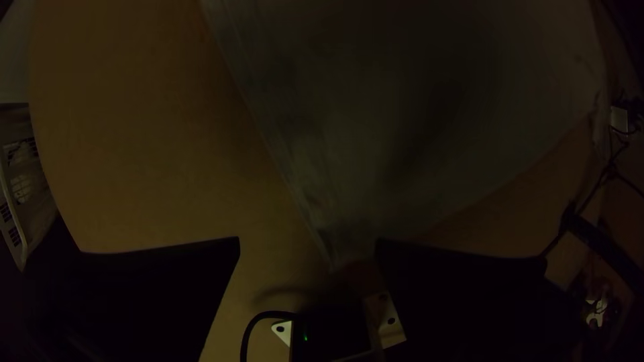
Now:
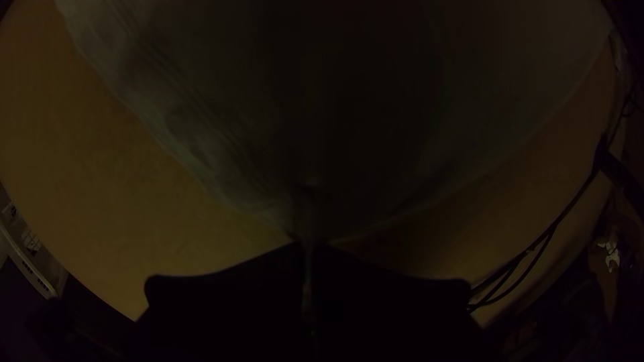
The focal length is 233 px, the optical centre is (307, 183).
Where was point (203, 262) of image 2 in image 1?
[244, 237]
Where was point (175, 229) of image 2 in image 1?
[234, 202]
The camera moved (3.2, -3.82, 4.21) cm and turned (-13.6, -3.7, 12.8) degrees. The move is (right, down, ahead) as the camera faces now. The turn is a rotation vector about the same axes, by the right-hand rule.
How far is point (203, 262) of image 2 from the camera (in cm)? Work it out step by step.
Match in image 1: (244, 237)
Lens distortion: too large to triangulate
Depth ≈ 12.1 cm
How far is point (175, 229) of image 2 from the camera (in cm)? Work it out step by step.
Match in image 1: (234, 202)
Lens distortion: too large to triangulate
Depth ≈ 10.8 cm
